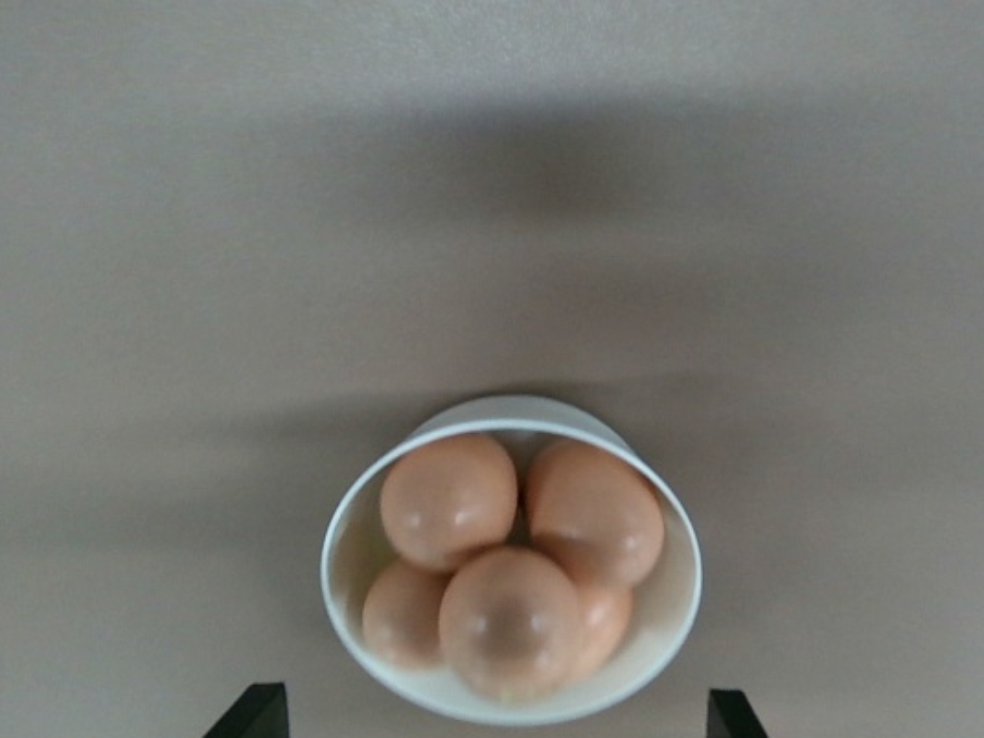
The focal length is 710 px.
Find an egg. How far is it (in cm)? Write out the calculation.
Position in the image: (449, 492)
Endpoints: (387, 536), (512, 463)
Apparent span = √((512 − 387)² + (536 − 463)²) = 145 px
Physical span ≈ 4.4 cm
Depth = focal length × physical span ÷ apparent span = 710 × 4.4 ÷ 145 = 21.5 cm
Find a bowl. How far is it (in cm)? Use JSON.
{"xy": [523, 422], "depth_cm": 21.3}
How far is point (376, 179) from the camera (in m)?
0.211
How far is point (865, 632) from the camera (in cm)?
29.8
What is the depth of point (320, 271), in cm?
22.3
